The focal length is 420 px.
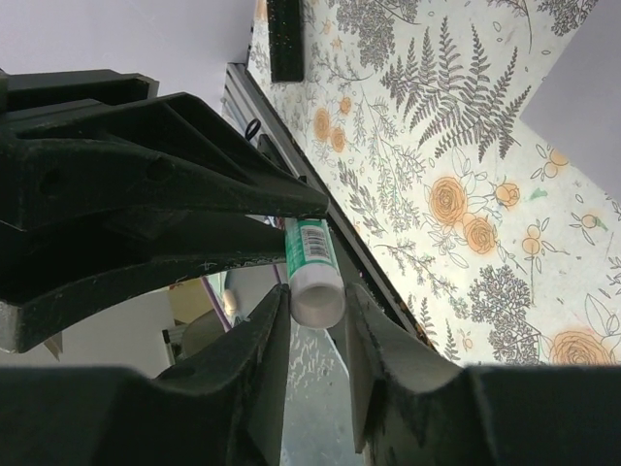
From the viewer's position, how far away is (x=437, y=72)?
331 millimetres

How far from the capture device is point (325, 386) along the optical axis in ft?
1.884

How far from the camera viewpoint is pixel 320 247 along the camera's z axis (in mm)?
158

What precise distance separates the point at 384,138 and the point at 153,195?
0.301 metres

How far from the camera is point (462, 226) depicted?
1.073 feet

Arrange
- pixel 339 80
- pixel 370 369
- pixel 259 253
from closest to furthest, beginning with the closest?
pixel 370 369
pixel 259 253
pixel 339 80

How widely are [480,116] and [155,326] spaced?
2499 mm

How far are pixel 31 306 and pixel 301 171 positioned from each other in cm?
45.9

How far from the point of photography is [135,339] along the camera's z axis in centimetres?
238.0

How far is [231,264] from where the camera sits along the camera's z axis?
0.174 meters

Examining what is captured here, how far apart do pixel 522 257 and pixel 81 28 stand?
27.16 inches

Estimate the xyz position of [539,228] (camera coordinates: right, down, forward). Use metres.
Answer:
(0.150, -0.003, 0.269)

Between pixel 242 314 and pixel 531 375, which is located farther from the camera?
pixel 242 314

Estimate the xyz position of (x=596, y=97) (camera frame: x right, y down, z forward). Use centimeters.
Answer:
(15.9, -7.5, 22.8)

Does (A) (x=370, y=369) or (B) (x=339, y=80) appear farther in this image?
(B) (x=339, y=80)

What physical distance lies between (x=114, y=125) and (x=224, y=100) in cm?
71.8

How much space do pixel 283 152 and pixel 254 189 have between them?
44.0cm

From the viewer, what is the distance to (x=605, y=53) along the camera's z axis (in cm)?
22.1

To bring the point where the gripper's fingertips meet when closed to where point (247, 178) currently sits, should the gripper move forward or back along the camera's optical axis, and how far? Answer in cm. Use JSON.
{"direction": "forward", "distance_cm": 2.1}

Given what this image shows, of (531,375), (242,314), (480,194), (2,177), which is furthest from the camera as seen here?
(242,314)

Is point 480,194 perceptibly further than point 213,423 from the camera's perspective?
Yes

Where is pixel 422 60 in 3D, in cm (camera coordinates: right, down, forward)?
(9.2, -14.2, 34.4)

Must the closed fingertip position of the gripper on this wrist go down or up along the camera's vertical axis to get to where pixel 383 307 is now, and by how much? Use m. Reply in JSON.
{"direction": "down", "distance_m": 0.058}

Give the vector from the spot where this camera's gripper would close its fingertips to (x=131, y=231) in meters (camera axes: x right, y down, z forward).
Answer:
(-0.072, -0.021, 0.014)

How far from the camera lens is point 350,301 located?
0.390 feet

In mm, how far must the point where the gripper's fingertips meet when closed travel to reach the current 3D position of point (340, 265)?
353

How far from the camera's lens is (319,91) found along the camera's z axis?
1.632 ft
